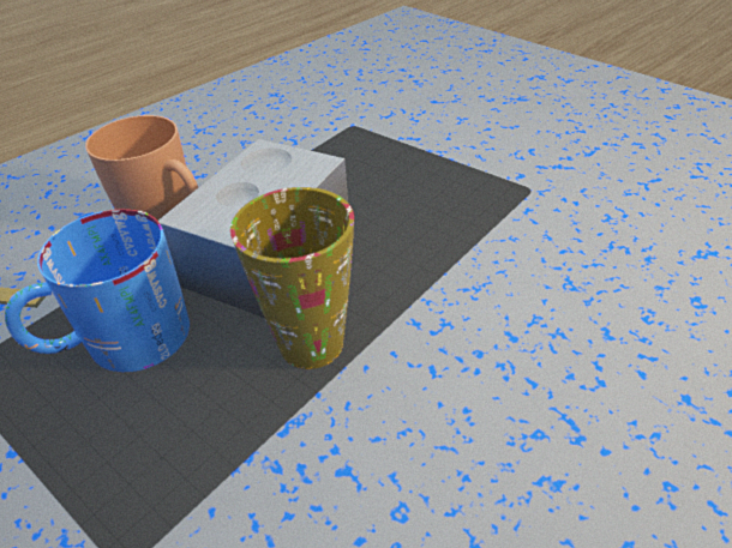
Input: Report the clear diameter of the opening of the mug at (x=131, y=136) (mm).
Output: 78 millimeters
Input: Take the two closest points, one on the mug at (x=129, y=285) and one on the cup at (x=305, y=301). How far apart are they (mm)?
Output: 62 millimeters
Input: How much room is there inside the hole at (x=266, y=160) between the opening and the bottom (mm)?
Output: 4 millimeters
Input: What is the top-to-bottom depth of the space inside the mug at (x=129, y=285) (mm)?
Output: 90 millimeters
